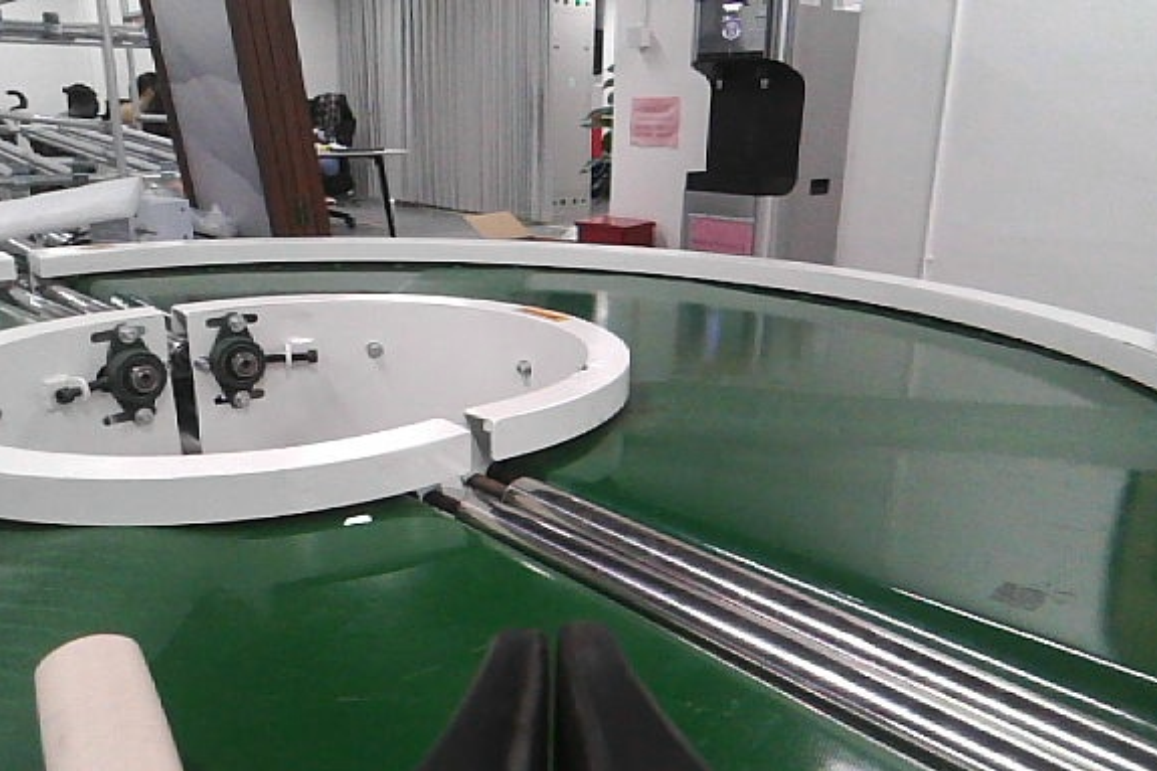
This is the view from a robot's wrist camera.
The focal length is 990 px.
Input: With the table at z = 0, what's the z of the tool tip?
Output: 19.0 cm
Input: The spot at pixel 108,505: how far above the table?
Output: 1.9 cm
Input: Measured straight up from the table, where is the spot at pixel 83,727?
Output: 5.6 cm
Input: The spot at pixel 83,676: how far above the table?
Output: 5.8 cm
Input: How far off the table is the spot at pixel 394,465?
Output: 2.8 cm
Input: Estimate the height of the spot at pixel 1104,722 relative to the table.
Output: 0.0 cm
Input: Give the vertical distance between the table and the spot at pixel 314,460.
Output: 3.7 cm
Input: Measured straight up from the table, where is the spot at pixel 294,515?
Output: 0.0 cm
